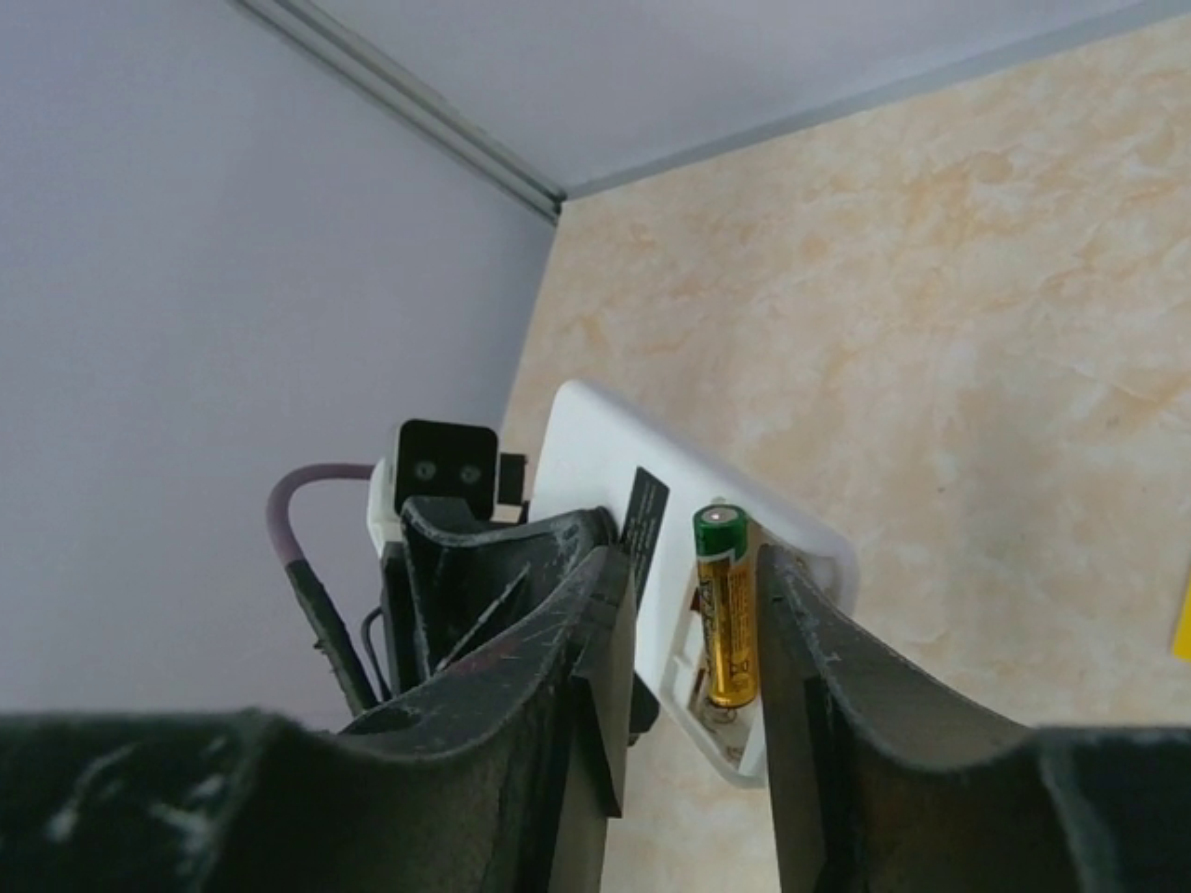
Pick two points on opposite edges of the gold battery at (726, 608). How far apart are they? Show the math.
Actual span ≈ 4.0 cm
Edges: (721, 504), (732, 707)
Span in the image = √((732 - 721)² + (707 - 504)²) = 203 px
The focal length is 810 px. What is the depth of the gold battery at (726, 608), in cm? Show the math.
Depth = focal length · actual span / span in the image = 810 · 4.0 / 203 = 16.0 cm
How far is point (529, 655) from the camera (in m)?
0.092
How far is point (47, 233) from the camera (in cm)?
55.8
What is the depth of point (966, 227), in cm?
52.9
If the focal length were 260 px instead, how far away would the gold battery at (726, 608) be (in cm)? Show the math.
Depth = focal length · actual span / span in the image = 260 · 4.0 / 203 = 5.1 cm
